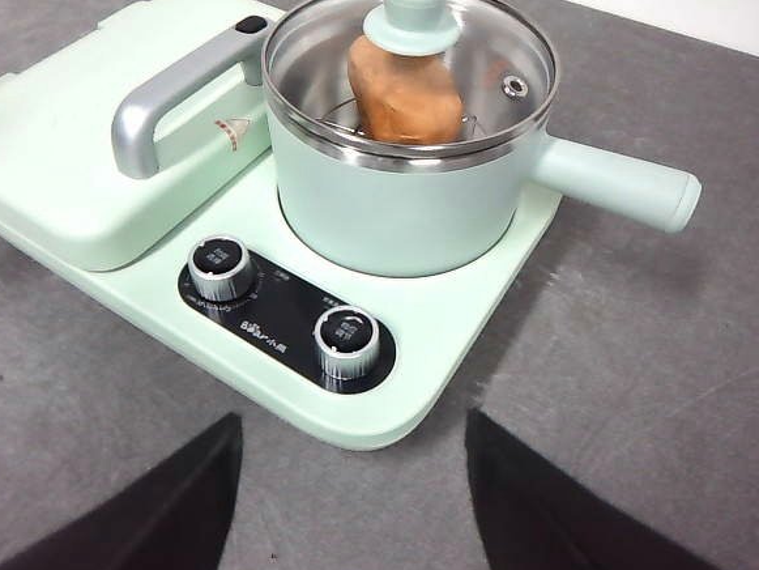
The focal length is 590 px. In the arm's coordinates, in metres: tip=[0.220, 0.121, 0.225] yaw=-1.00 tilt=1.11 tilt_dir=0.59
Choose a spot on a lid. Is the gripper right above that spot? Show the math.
Lid: at (413, 63)
Going straight down, the gripper lands: below the image
Error right in the image ≈ 0.029 m
Error up in the image ≈ 0.237 m
Image right, in the arm's axes = (cos(yaw), sin(yaw)) = (cos(-1.00), sin(-1.00)) = (0.540, -0.841)
Image up, in the arm's axes = (-sin(yaw), cos(yaw)) = (0.841, 0.540)
Move = error right · image right + error up · image up = 0.029 · (0.540, -0.841) + 0.237 · (0.841, 0.540) = (0.215, 0.104) m
New position = tip + move = (0.220, 0.121) + (0.215, 0.104) = (0.435, 0.225) m
Length of the move = √(0.215² + 0.104²) = 0.239 m
Lined up (within 0.02 m)? 0.239 ≥ 0.02, so no
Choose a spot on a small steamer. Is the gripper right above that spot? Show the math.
Small steamer: at (400, 207)
Going straight down, the gripper lands: below the image
Error right in the image ≈ 0.020 m
Error up in the image ≈ 0.169 m
Image right, in the arm's axes = (cos(yaw), sin(yaw)) = (cos(-1.00), sin(-1.00)) = (0.540, -0.841)
Image up, in the arm's axes = (-sin(yaw), cos(yaw)) = (0.841, 0.540)
Move = error right · image right + error up · image up = 0.020 · (0.540, -0.841) + 0.169 · (0.841, 0.540) = (0.153, 0.074) m
New position = tip + move = (0.220, 0.121) + (0.153, 0.074) = (0.373, 0.195) m
Length of the move = √(0.153² + 0.074²) = 0.170 m
Lined up (within 0.02 m)? 0.170 ≥ 0.02, so no
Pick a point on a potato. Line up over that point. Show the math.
Potato: at (405, 88)
Going straight down, the gripper lands: below the image
Error right in the image ≈ 0.025 m
Error up in the image ≈ 0.233 m
Image right, in the arm's axes = (cos(yaw), sin(yaw)) = (cos(-1.00), sin(-1.00)) = (0.540, -0.841)
Image up, in the arm's axes = (-sin(yaw), cos(yaw)) = (0.841, 0.540)
Move = error right · image right + error up · image up = 0.025 · (0.540, -0.841) + 0.233 · (0.841, 0.540) = (0.209, 0.105) m
New position = tip + move = (0.220, 0.121) + (0.209, 0.105) = (0.429, 0.226) m
Length of the move = √(0.209² + 0.105²) = 0.234 m
Lined up before the move (within 0.02 m)? 0.234 ≥ 0.02, so no
